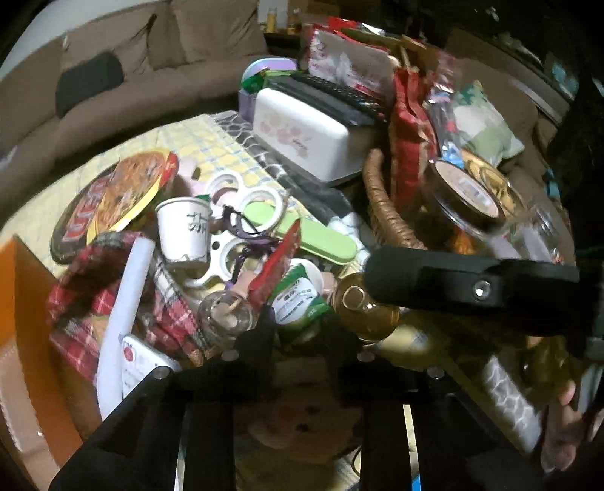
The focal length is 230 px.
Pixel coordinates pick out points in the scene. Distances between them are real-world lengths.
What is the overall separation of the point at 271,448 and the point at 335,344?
88 millimetres

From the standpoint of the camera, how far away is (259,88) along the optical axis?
327 mm

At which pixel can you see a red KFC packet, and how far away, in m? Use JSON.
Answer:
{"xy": [278, 261], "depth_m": 0.140}

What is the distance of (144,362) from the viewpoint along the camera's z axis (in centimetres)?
8.4

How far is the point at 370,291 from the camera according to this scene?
0.074m

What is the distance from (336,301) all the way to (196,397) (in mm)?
100

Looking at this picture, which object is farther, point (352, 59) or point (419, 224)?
point (352, 59)

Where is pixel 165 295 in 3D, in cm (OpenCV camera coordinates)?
(-8.0, 2.7, 12.4)

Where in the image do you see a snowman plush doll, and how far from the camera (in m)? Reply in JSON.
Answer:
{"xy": [298, 419], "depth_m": 0.109}

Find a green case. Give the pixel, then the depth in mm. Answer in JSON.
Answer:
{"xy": [321, 238], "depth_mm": 193}

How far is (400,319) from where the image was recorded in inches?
7.61

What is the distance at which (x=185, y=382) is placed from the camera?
71 mm

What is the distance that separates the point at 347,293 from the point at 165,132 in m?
0.413

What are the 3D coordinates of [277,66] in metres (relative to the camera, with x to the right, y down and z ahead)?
(-0.035, -0.334, 0.324)

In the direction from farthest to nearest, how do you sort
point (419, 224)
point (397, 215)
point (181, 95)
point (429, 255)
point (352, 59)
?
point (181, 95) > point (352, 59) > point (419, 224) > point (397, 215) > point (429, 255)

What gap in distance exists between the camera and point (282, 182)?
0.287 metres

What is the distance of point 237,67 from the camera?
30.38 inches

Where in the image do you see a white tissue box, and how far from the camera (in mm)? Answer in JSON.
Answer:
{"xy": [306, 132], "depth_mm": 247}

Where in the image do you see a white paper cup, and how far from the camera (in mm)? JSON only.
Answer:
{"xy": [185, 234], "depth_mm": 155}

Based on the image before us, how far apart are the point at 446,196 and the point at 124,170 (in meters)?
0.317

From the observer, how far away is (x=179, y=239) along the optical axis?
153 mm

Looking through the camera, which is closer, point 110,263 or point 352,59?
point 110,263

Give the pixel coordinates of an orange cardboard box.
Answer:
(19, 302)
